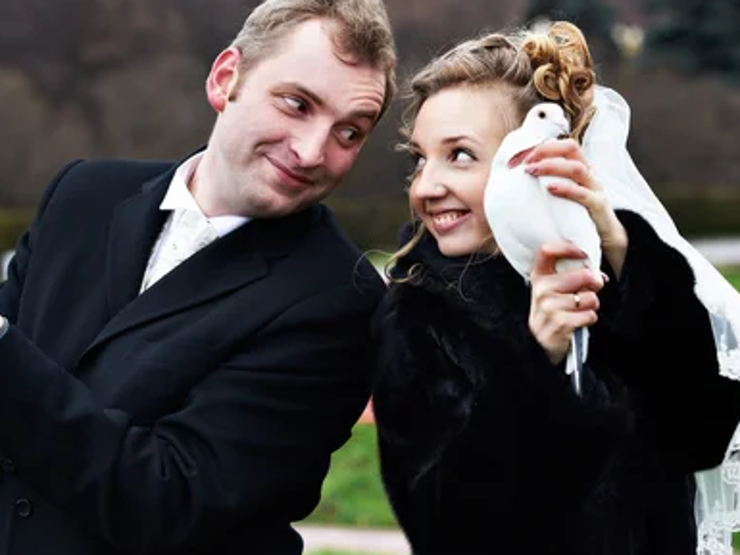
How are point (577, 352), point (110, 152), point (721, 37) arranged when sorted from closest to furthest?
point (577, 352) → point (110, 152) → point (721, 37)

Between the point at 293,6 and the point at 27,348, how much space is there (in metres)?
0.73

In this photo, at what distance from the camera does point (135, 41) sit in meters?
42.2

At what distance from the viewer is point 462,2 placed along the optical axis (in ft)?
149

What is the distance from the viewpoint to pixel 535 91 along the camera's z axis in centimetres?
243

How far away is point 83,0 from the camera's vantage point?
43.5 meters

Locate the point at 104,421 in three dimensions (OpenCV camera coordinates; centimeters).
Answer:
(-40, 22, 212)

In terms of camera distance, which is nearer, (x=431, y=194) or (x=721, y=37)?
(x=431, y=194)

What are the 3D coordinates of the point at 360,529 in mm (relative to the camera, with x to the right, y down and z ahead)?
(-46, 1205, 6764)

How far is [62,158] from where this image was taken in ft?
106

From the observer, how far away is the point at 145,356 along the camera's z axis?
2271mm

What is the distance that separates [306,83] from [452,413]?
592mm

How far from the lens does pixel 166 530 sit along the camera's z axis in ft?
6.99

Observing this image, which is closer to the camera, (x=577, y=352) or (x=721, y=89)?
(x=577, y=352)

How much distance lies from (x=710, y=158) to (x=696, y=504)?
3684 centimetres

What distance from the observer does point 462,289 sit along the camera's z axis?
2379mm

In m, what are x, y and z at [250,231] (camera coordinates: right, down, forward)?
(-0.21, -0.08, 2.45)

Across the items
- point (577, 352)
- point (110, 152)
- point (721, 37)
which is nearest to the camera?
point (577, 352)

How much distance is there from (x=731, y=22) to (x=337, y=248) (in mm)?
42545

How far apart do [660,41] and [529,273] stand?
42.3 m

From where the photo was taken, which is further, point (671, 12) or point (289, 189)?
point (671, 12)

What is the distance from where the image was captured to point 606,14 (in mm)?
40904

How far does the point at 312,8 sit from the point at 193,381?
653 millimetres
